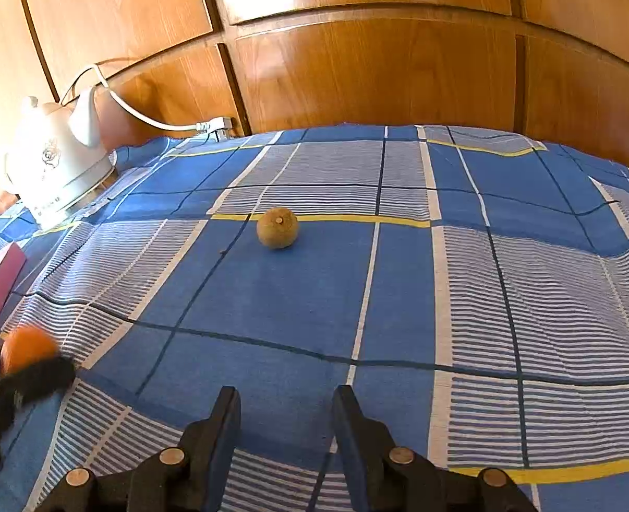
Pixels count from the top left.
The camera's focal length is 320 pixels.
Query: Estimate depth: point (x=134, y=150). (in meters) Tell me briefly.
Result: I'd say 0.483 metres.
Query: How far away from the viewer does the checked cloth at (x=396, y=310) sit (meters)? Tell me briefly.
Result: 0.152 metres from the camera.
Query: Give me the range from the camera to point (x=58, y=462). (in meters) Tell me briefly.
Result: About 0.091 metres from the camera.
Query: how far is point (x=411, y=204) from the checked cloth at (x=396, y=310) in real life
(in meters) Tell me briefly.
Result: The distance is about 0.101 metres.
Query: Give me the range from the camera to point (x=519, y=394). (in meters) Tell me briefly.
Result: Roughly 0.105 metres.
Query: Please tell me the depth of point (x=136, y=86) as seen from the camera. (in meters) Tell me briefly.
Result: Depth: 0.412 metres.
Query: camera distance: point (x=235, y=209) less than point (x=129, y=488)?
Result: no
